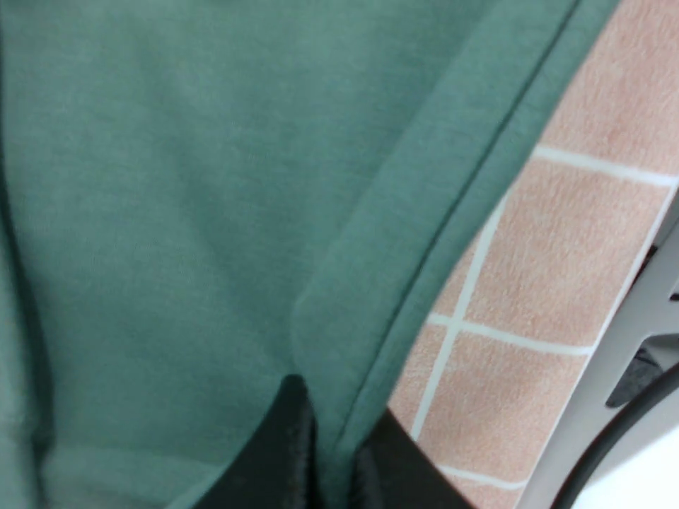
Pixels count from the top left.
distance camera point (x=40, y=370)
A: 0.261 meters
B: 0.148 meters
B
the camera and point (x=453, y=37) less than 0.07 meters apart?
A: Yes
B: No
B
Looking at this photo, what's the depth of point (x=377, y=41)?
A: 0.118 meters
B: 0.190 meters
C: 0.304 meters
A
